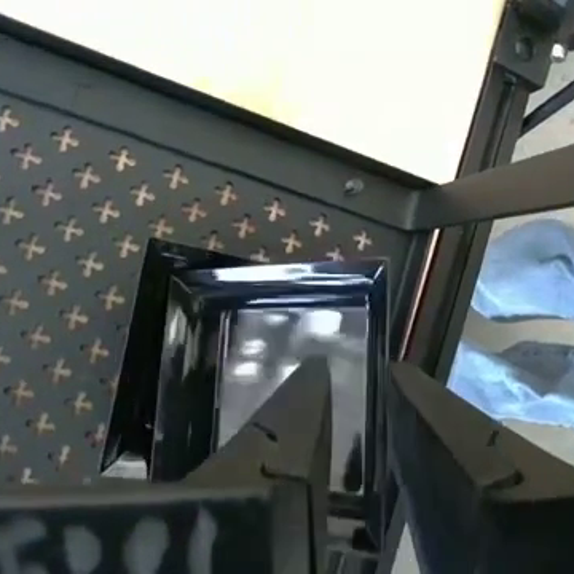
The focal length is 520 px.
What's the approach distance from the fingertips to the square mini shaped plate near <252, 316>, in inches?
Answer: about 2.0in
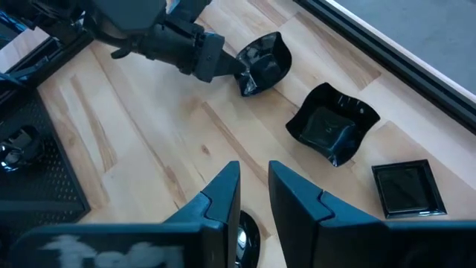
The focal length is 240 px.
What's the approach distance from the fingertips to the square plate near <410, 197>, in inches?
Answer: about 5.6in
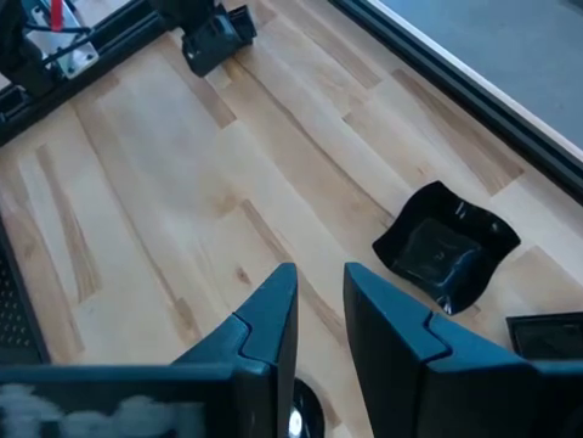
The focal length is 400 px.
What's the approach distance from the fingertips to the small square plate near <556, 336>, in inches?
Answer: about 6.0in
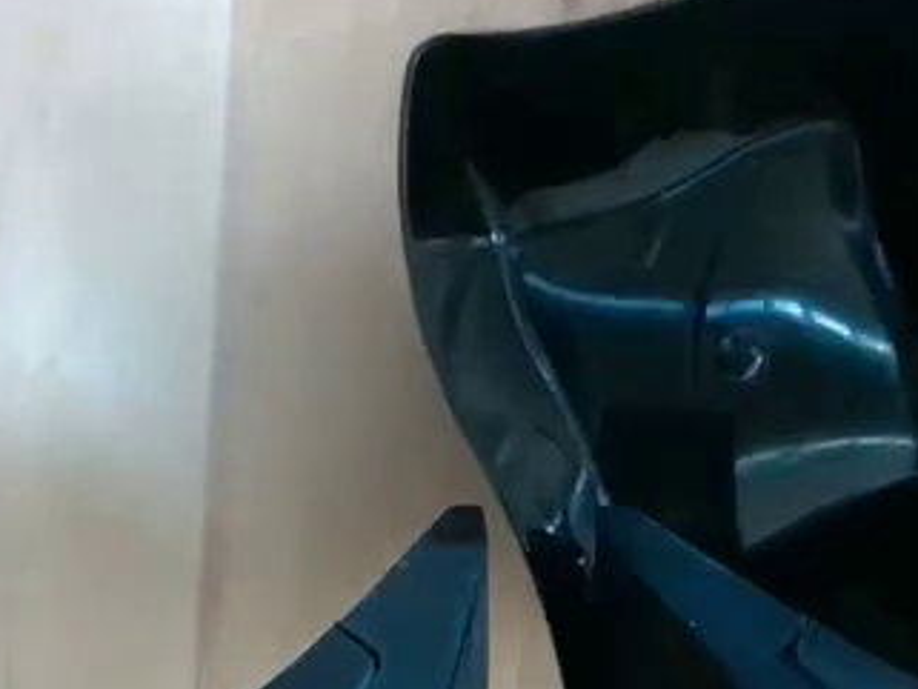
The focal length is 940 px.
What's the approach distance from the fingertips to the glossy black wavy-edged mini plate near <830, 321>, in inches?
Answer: about 0.7in
